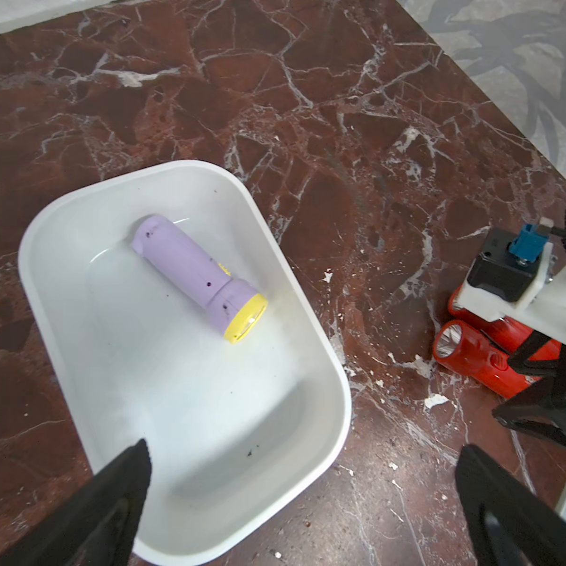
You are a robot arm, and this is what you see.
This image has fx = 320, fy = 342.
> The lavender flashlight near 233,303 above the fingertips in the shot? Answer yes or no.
Yes.
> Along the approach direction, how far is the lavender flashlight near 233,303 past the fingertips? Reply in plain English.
Moving straight along its axis, the tool tip reaches the level of the lavender flashlight near 233,303 after 0.154 m.
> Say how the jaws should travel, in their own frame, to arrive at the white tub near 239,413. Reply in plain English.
The fingertips will meet the white tub near 239,413 after a gripper-frame move of 0.053 m left, 0.128 m down and 0.131 m forward.
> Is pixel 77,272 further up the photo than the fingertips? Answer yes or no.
Yes.
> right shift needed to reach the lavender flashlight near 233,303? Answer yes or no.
no
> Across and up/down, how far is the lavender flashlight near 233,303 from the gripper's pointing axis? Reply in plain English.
The alignment correction needed for the lavender flashlight near 233,303 in the gripper's own frame is 0.054 m left and 0.040 m down.
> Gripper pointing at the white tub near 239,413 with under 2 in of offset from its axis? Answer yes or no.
no
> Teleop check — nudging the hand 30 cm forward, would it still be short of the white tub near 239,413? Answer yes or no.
no
